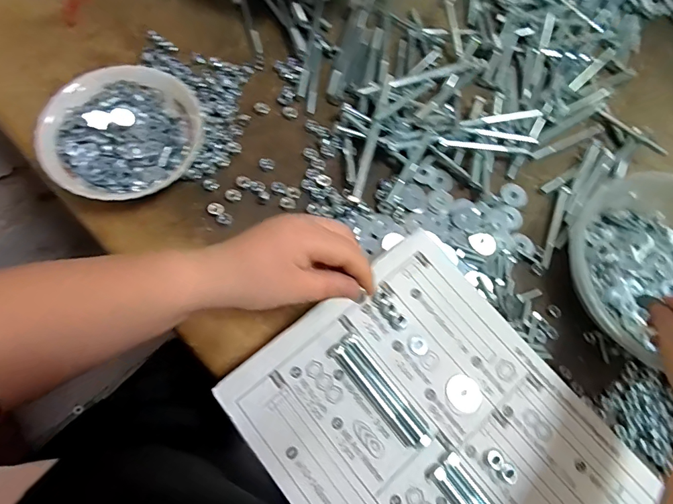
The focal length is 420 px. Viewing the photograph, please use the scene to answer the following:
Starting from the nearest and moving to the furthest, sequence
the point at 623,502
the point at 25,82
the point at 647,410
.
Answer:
the point at 623,502 → the point at 647,410 → the point at 25,82

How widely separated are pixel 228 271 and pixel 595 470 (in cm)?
33.6

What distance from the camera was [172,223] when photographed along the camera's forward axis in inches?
16.67

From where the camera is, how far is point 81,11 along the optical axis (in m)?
0.52

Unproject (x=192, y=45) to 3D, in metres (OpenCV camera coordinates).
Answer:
(-0.175, -0.252, 0.509)

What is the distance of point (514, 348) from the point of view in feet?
1.24

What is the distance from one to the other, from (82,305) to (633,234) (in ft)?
1.60

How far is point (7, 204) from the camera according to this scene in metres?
0.77

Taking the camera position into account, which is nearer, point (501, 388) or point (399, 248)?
point (501, 388)

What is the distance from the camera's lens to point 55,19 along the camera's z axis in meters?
0.51

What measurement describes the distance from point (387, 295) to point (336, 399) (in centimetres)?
10.1

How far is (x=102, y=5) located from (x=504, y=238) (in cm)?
55.9

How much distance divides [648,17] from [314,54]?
0.46 m

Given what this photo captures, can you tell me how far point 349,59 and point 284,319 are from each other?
32.5 cm

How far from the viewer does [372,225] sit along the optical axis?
43.4cm

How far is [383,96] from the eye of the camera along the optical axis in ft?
1.50

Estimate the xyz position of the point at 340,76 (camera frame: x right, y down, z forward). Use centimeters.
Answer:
(0.5, -21.0, 49.9)

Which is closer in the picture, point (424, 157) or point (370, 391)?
point (370, 391)

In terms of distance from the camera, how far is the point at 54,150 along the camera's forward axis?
39.7cm

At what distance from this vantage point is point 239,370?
1.132ft

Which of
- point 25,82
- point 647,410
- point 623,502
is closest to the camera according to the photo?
point 623,502

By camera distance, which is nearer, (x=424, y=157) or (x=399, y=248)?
(x=399, y=248)

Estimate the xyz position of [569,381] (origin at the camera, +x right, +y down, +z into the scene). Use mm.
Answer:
(219, 122, 394)
